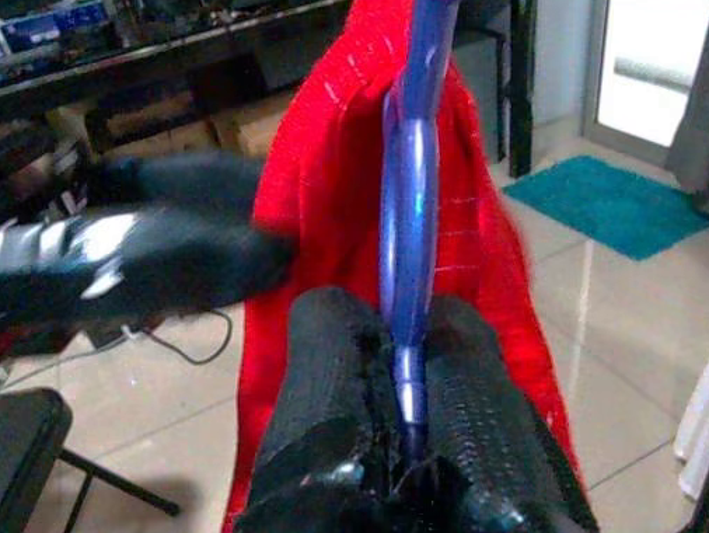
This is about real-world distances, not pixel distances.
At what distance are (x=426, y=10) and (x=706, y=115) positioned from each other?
1.43m

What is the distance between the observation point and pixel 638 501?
35.49 inches

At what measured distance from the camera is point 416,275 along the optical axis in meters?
0.08

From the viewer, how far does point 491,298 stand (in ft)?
0.41

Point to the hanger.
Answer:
[411,197]

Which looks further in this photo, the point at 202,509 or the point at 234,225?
the point at 202,509

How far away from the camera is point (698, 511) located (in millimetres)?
799

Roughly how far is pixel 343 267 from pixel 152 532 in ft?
3.59

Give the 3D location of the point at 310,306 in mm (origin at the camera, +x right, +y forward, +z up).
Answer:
(-7, 84, -6)

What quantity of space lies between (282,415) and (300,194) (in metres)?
0.07

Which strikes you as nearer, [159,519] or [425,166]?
[425,166]

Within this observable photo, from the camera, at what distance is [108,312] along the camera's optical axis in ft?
0.43

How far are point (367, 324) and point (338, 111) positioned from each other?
5.0 cm

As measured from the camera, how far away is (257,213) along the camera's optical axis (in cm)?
13.8

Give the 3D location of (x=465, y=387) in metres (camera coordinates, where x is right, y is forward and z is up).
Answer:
(0.014, 0.070, -0.015)

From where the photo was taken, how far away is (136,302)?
5.09 inches

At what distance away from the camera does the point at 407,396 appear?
0.07m

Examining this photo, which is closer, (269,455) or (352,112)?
(269,455)
